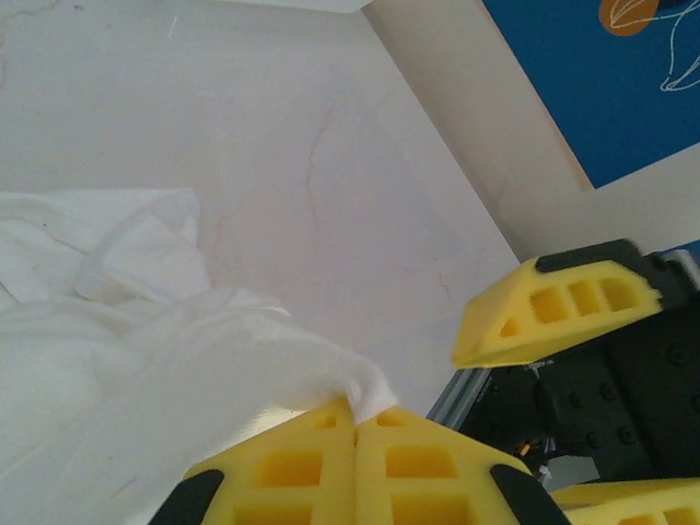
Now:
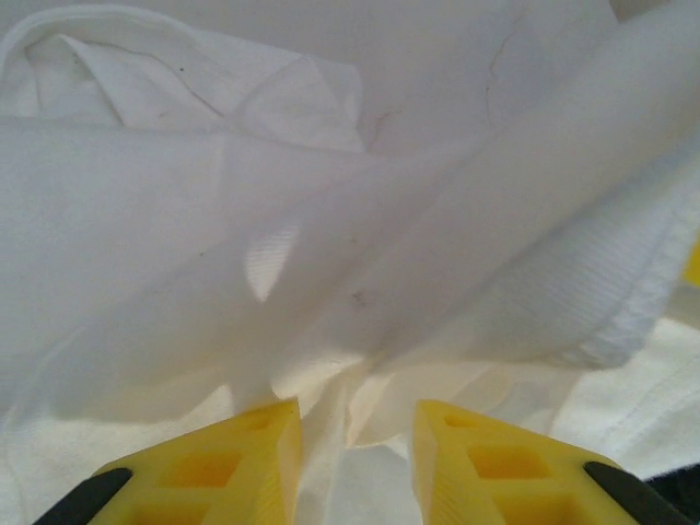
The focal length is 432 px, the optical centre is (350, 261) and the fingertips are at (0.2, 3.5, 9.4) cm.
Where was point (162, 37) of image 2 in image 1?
[23, 207]
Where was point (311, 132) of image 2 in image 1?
[157, 265]
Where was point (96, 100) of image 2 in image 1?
out of view
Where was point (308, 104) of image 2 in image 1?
[152, 246]
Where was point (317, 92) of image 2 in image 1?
[160, 233]
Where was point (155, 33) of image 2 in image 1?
[18, 204]
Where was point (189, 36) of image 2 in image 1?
[48, 200]
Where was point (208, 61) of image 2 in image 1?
[67, 217]
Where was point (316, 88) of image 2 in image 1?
[158, 230]
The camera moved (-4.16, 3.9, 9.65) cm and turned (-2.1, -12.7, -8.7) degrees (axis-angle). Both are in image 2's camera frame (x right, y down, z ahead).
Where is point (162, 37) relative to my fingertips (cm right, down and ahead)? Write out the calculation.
In image 1: (23, 207)
Lens distortion: small
Without the rotation = (23, 207) rotated by (2.1, 12.7, 8.7) degrees = (163, 162)
Parallax in y = 162 - 37 = 125 px
Pixels from centre = 162 - 261 = -99 px
Depth = (focal length * move down - pixels from centre * move ahead) / parallax = (432 * 3.9 - (-99) * 9.65) / 125 = (1684.8 - (-955.35)) / 125 = 2640.15 / 125 = 21.1 cm
Right of the camera ~ -9.3 cm
Down from the camera ~ -11.1 cm
Offset = (right, down, depth) - fingertips = (-9.3, -11.1, 21.1) - (0.2, 3.5, 9.4) = (-9.5, -14.6, 11.7) cm
Would the fingertips close on that exact spot? no
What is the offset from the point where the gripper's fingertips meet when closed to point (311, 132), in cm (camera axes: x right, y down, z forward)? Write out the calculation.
In image 1: (157, 265)
Lens distortion: small
Without the rotation = (157, 265) rotated by (2.1, 12.7, 8.7) degrees = (265, 229)
Parallax in y = 229 - 132 = 97 px
Pixels from centre = 229 - 261 = -32 px
Depth = (focal length * move down - pixels from centre * move ahead) / parallax = (432 * 3.9 - (-32) * 9.65) / 97 = (1684.8 - (-308.8)) / 97 = 1993.6 / 97 = 20.6 cm
Right of the camera = (x - centre x) * depth / focal length = (311 - 350) * 20.6 / 432 = -1.9 cm
Down from the camera = (y - centre y) * depth / focal length = (132 - 261) * 20.6 / 432 = -6.2 cm
Offset = (right, down, depth) - fingertips = (-1.9, -6.2, 20.6) - (0.2, 3.5, 9.4) = (-2.1, -9.7, 11.2) cm
Would the fingertips close on that exact spot? no
